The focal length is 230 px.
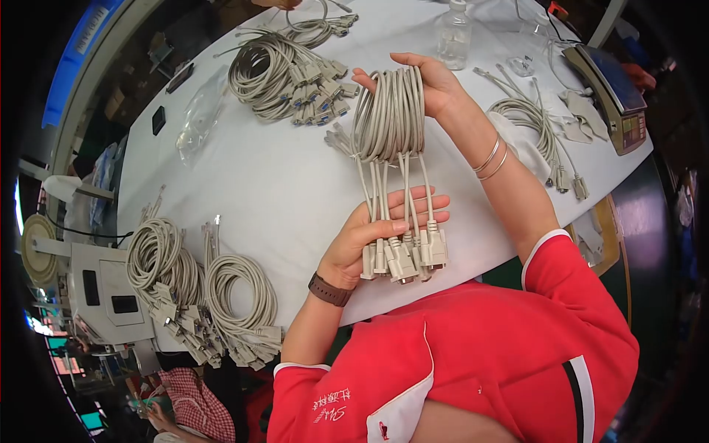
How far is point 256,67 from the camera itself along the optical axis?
41.4 cm

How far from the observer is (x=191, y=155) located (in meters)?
0.48

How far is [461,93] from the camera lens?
0.732ft

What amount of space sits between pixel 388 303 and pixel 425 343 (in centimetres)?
17.0

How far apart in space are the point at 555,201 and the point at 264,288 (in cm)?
56.9

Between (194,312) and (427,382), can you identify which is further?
(194,312)

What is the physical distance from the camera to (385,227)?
250mm

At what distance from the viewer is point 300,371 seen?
25.5cm

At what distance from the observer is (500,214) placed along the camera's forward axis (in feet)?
0.91

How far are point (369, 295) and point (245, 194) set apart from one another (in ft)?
1.08

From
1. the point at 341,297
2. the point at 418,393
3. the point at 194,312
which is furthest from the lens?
the point at 194,312

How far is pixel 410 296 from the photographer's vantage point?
0.35m

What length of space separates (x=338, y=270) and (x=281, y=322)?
206 millimetres

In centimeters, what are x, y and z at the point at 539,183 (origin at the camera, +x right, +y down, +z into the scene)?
(23.2, -4.8, 23.1)

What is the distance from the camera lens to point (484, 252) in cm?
35.0

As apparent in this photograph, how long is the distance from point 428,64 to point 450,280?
1.067 feet

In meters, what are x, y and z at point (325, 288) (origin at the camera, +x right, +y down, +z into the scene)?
(-0.049, 0.089, 0.284)

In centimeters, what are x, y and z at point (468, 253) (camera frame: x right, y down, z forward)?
(17.8, 5.6, 35.4)

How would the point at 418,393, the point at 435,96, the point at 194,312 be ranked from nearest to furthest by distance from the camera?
the point at 418,393 < the point at 435,96 < the point at 194,312

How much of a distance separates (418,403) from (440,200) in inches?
8.36

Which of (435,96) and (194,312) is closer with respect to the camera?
(435,96)

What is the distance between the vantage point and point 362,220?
269 millimetres
